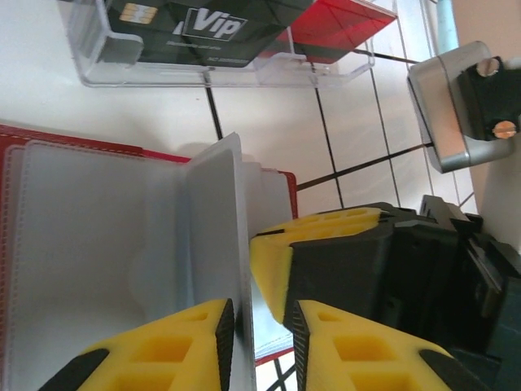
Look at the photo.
Query: how far forward along the gripper's axis is the black VIP card relative to the finger tips
(1) 8.6 centimetres
(2) 18.7 centimetres
Result: (1)
Query: Tell me the sideways offset of the black VIP card relative to the end effector.
(1) 2.1 centimetres to the left
(2) 2.1 centimetres to the right
Result: (1)
